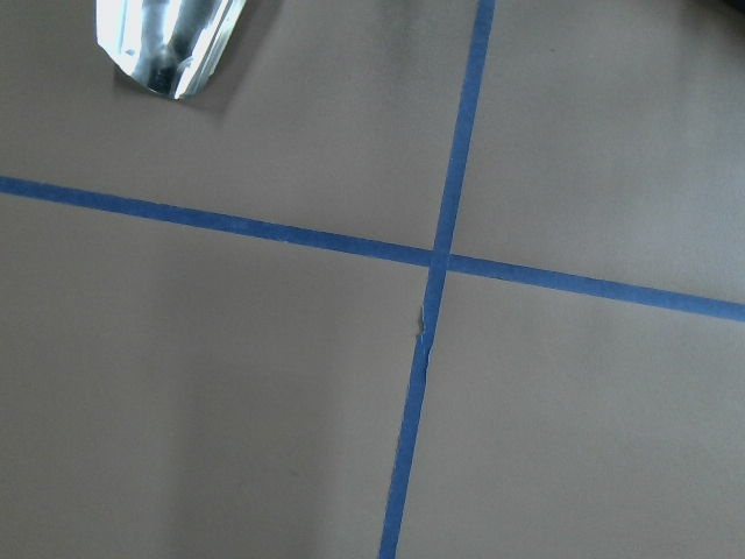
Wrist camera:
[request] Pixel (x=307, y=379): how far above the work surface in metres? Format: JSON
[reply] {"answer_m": 0.000}
